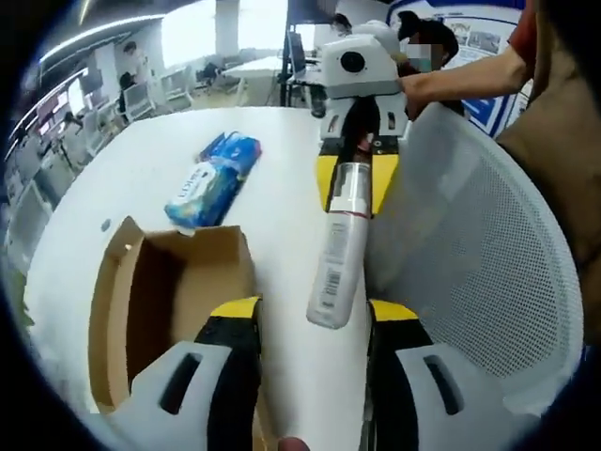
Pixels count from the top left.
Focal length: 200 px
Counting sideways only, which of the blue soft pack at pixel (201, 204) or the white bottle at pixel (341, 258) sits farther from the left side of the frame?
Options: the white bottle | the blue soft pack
the white bottle
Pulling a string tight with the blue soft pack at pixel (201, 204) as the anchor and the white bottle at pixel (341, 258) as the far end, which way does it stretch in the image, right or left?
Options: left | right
right
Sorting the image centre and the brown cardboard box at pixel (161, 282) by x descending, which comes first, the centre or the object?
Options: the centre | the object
the centre
